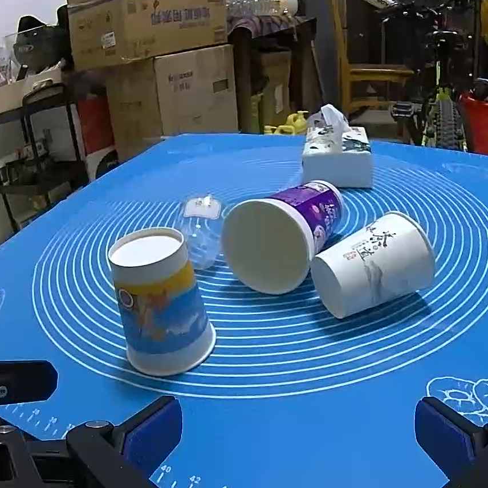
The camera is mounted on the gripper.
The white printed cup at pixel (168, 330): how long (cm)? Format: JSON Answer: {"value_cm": 10.0}
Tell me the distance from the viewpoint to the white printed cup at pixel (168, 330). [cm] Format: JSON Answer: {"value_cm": 26.4}
